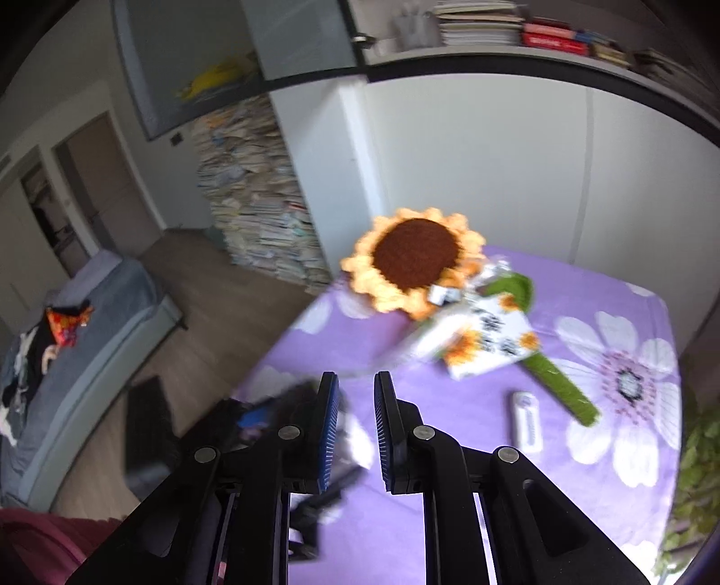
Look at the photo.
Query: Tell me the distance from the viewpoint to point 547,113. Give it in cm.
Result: Somewhere near 34.2 cm.
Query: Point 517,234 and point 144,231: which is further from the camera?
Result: I'd go with point 144,231.
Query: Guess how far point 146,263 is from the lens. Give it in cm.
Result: It's about 238.2 cm away.
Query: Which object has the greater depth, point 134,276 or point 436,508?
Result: Point 134,276 is the more distant one.
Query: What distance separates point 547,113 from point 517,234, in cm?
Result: Close to 31.1 cm.
